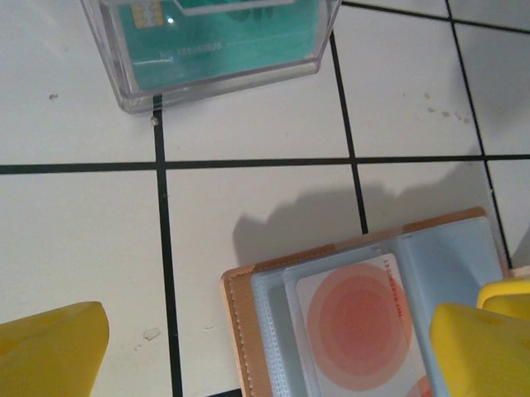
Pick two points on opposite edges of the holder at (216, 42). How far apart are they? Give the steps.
Real size: about 11.0 cm
Edges: (101, 56), (322, 56)
Size in the image = 322 - 101 = 221 px
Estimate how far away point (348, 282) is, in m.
0.149
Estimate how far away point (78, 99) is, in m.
0.139
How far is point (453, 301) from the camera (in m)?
0.170
